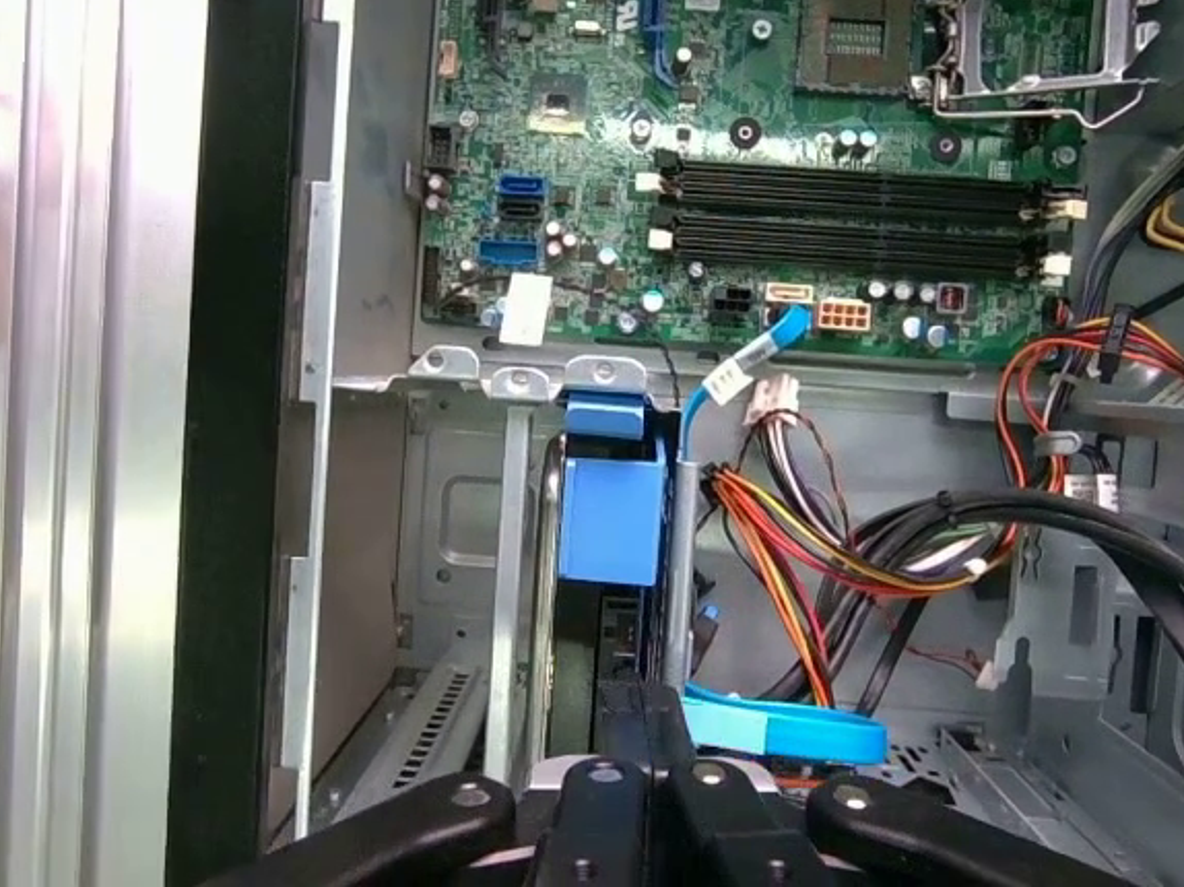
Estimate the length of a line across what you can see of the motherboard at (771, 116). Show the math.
True size ≈ 24.4 cm
Edge pixels: (434, 99), (1081, 133)
Apparent size = √((1081 − 434)² + (133 − 99)²) = 648 px
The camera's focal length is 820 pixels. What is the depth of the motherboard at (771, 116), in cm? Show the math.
Depth = focal length × true size / apparent size = 820 × 24.4 / 648 = 30.9 cm
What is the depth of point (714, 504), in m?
0.320
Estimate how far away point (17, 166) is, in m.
0.338
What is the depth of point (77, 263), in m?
0.339
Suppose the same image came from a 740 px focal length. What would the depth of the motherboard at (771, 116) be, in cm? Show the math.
Depth = focal length × true size / apparent size = 740 × 24.4 / 648 = 27.9 cm
